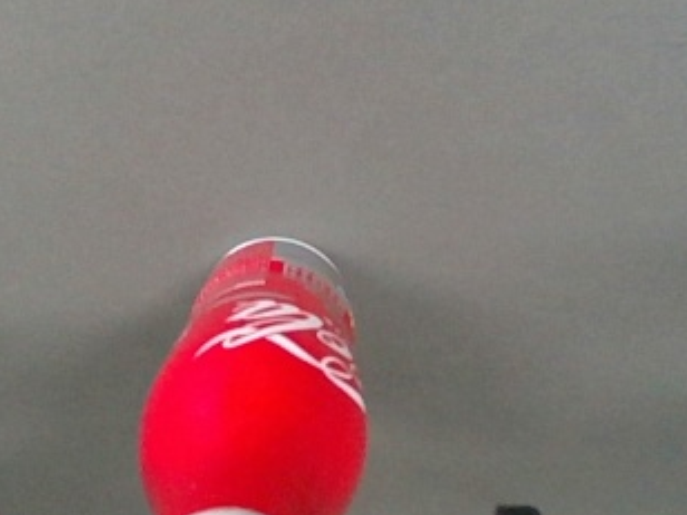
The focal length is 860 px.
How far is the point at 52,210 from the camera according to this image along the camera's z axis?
28.5 cm

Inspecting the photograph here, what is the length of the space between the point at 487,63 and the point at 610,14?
0.043 m

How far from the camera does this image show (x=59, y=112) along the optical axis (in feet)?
0.912

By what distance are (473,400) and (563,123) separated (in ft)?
0.330

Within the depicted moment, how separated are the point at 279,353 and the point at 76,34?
14.8 centimetres

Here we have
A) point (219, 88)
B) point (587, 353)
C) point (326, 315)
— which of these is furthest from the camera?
point (587, 353)

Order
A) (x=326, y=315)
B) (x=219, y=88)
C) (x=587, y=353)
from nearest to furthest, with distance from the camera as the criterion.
1. (x=326, y=315)
2. (x=219, y=88)
3. (x=587, y=353)

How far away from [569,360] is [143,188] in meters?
0.159

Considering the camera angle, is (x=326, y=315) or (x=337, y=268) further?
(x=337, y=268)

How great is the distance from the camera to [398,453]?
31.1 cm

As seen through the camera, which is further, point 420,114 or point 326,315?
point 420,114

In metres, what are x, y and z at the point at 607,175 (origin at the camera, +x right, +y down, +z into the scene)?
(0.089, -0.028, 0.294)

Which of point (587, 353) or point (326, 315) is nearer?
point (326, 315)

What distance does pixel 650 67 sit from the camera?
28.7 centimetres

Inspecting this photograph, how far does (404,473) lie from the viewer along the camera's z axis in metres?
0.313

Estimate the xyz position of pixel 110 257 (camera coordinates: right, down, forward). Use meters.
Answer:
(-0.080, 0.000, 0.289)

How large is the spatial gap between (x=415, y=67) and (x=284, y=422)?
154mm

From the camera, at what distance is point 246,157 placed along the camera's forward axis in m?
0.285

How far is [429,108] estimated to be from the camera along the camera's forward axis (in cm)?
28.6

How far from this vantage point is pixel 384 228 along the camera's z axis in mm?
293

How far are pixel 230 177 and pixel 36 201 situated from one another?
6.6 centimetres

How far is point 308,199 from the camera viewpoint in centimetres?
28.9

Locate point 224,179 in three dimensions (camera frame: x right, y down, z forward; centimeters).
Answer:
(-4.0, -2.6, 28.6)
